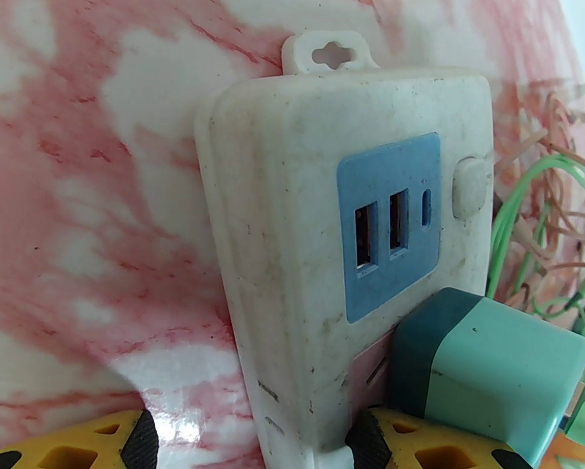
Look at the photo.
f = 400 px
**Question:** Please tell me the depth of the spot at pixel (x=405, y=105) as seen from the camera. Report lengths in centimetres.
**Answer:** 7.4 centimetres.

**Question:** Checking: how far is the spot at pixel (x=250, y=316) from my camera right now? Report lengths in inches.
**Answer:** 3.3 inches.

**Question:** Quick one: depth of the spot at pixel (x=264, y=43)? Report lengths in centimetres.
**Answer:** 8.6 centimetres.

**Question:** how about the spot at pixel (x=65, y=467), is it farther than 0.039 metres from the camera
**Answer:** Yep.

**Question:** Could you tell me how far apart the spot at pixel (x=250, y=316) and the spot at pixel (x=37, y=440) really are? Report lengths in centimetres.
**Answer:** 5.6 centimetres.

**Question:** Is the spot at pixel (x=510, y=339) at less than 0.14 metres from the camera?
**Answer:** Yep.

